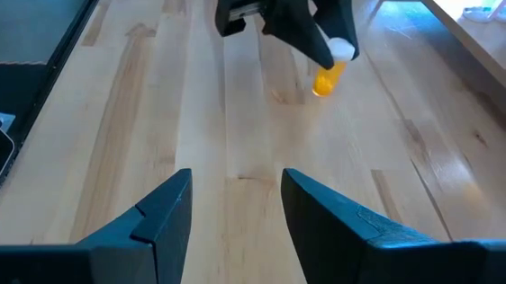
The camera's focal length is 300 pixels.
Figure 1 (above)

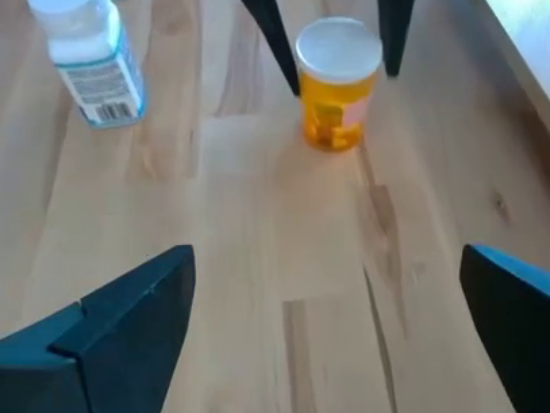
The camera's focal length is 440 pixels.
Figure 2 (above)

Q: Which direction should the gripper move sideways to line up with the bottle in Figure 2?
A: Left.
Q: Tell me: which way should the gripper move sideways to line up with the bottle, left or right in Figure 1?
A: Right.
